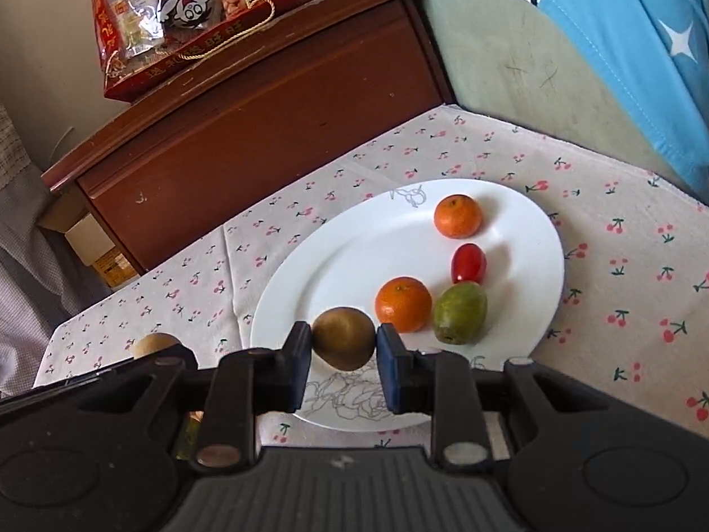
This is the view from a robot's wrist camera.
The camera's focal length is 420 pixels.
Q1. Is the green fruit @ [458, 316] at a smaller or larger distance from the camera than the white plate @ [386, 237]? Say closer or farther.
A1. Closer.

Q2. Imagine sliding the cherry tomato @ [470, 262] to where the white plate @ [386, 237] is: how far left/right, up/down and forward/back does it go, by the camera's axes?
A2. 0.040 m left; 0.014 m up; 0.081 m forward.

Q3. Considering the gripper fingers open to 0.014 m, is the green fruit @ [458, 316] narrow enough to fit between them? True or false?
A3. False.

